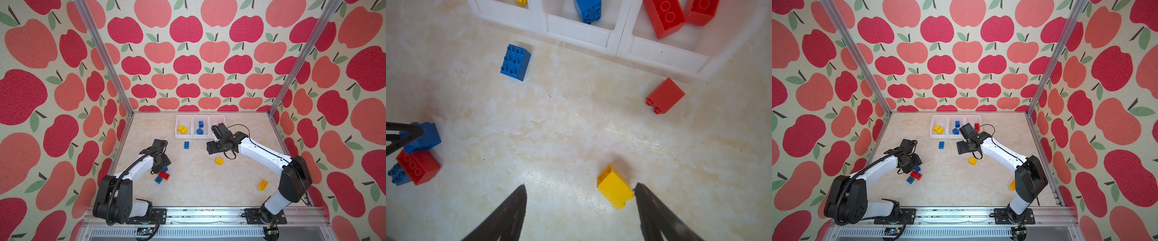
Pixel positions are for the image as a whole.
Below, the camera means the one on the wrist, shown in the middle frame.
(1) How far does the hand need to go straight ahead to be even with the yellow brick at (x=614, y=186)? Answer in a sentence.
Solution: Measured along the approach axis, the fingertips are short of the yellow brick at (x=614, y=186) by 6.0 cm.
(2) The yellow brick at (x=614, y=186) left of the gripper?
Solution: No
